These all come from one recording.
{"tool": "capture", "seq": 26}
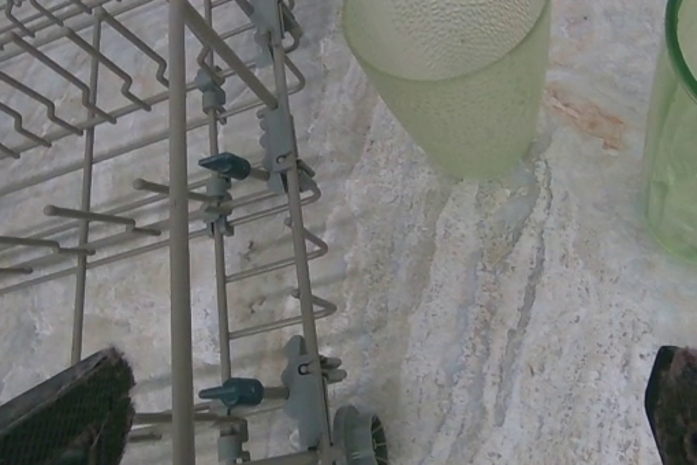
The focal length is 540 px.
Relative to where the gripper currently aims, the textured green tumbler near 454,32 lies 1.3 in to the right and 0.9 in up.
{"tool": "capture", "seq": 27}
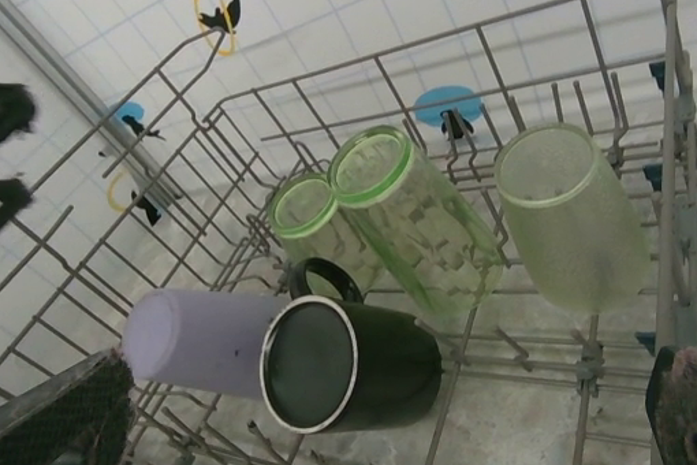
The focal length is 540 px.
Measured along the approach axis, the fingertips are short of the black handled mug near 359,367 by 6.1 in.
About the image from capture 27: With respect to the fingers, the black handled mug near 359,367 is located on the left.
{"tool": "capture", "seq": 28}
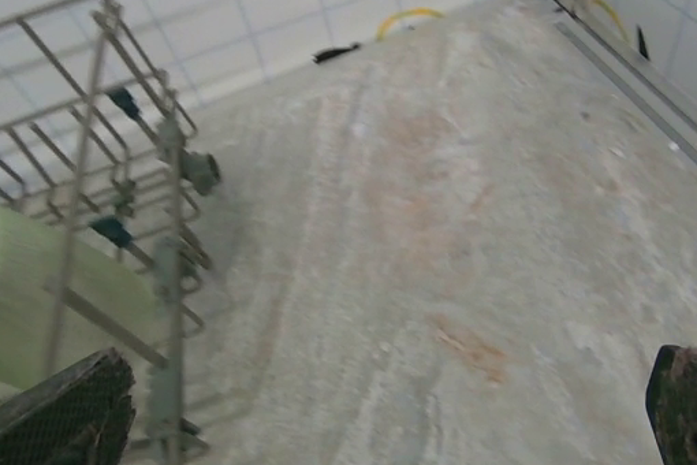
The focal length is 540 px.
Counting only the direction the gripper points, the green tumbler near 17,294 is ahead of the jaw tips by 4.2 in.
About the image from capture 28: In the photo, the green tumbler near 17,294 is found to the left of the gripper.
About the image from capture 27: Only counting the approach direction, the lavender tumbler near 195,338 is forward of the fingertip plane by 8.1 in.
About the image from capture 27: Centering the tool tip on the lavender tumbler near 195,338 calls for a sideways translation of 5.0 in to the left.
